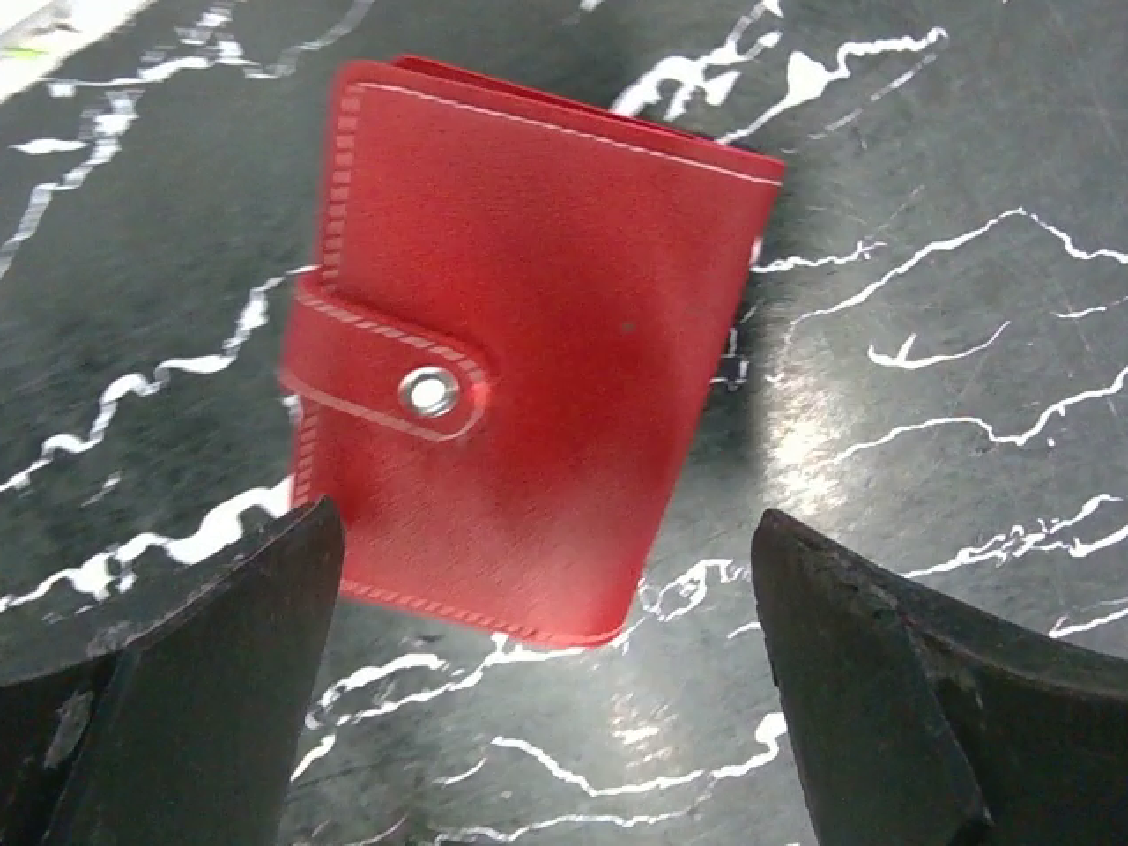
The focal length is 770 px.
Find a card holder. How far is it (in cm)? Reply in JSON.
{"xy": [541, 224], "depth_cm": 13.1}
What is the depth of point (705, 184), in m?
0.13
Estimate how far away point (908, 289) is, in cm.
15.0
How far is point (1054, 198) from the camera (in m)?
0.14
